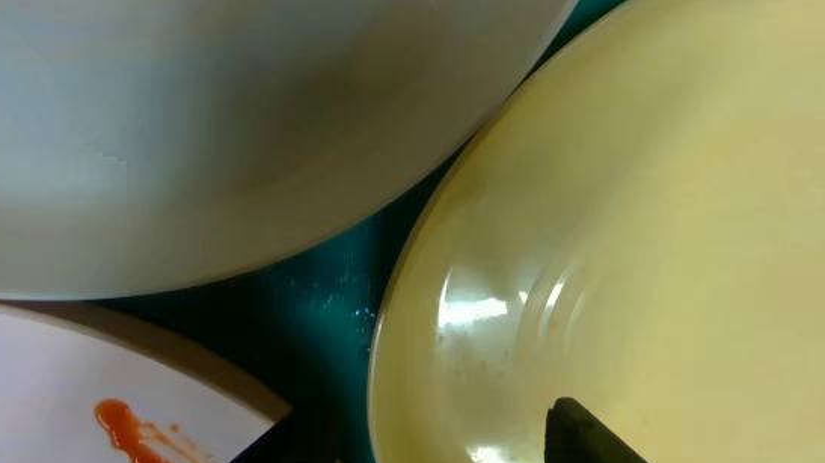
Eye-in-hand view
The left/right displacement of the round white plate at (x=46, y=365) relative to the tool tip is 8.6 cm to the left.
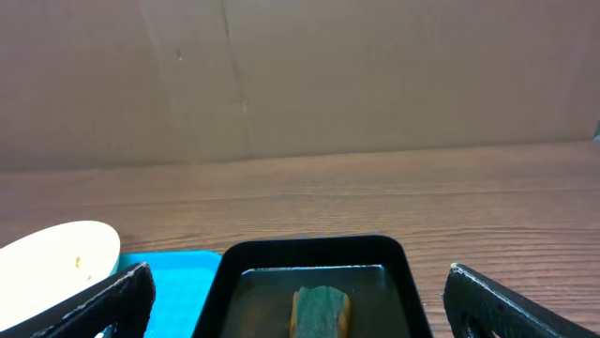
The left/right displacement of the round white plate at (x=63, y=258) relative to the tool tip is 30.1 cm to the left.
